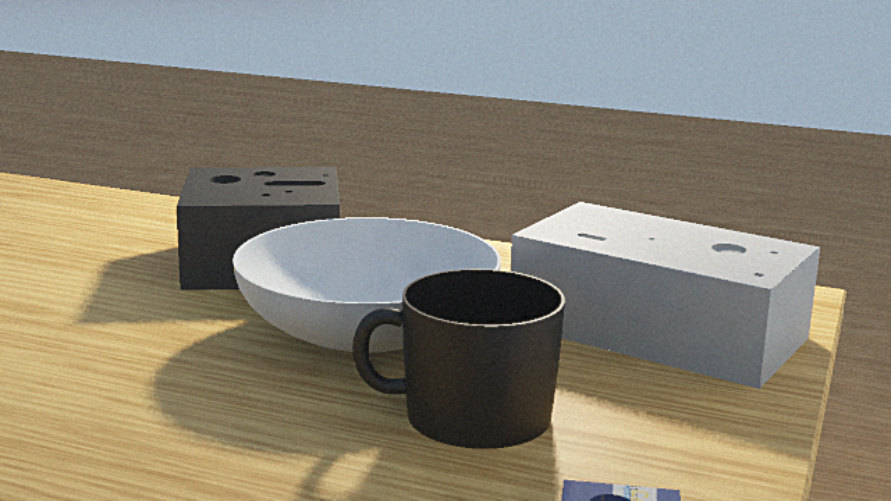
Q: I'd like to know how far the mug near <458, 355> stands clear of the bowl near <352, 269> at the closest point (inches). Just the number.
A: 0.3
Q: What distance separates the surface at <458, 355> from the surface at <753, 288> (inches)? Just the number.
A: 8.5
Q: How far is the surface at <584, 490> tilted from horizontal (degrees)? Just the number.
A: 0
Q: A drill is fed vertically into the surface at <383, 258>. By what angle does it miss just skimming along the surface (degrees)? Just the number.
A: 41
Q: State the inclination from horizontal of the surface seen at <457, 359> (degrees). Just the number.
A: 88
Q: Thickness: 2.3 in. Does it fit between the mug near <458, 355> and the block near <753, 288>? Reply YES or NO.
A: YES
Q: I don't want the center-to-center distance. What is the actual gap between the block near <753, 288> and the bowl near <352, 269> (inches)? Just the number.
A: 0.4
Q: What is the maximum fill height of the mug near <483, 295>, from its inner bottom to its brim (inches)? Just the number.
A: 2.9
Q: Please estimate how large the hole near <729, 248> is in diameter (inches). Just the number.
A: 1.0
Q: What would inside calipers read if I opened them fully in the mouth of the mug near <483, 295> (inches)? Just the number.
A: 3.7
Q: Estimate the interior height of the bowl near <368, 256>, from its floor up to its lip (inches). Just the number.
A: 2.3
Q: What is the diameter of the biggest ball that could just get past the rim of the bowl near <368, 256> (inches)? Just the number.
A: 7.3
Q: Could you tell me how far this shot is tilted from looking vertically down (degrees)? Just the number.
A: 72
